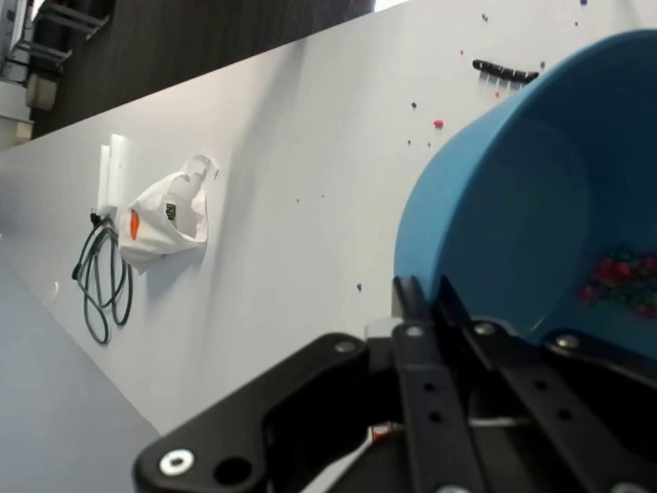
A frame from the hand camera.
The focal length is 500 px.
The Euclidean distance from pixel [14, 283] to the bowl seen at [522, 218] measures 2821 millimetres.
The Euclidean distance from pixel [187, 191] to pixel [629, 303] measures 952 millimetres.
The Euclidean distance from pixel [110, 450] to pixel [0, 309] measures 1275 millimetres.
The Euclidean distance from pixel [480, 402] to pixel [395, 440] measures 33 millimetres.
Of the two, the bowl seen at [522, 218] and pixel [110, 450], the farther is pixel [110, 450].
